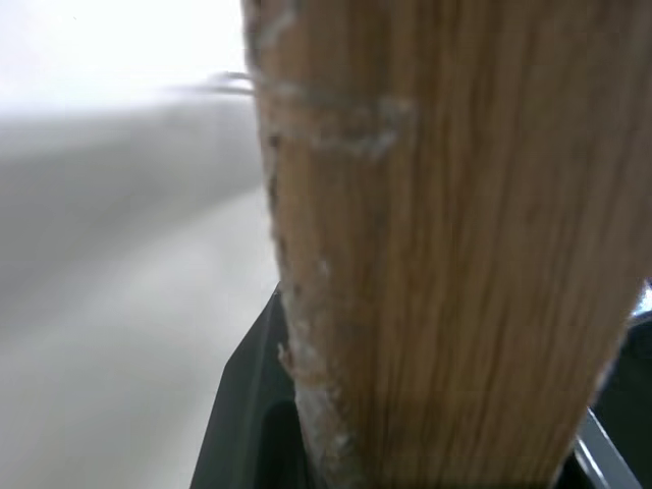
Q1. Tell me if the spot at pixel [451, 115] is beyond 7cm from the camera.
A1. no

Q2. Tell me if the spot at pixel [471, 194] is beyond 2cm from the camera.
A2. yes

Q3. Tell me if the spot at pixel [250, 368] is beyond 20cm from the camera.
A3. no

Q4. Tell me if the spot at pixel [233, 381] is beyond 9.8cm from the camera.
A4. no

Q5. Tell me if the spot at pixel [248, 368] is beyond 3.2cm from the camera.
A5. yes

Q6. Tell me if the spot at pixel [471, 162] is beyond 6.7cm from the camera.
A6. no

